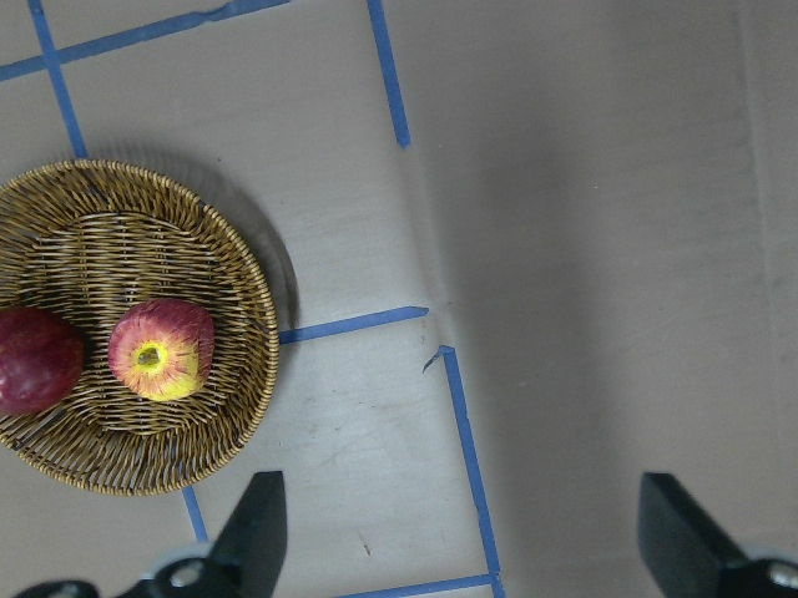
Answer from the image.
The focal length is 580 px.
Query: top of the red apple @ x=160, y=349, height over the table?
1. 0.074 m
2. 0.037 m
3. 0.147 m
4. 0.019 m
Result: 1
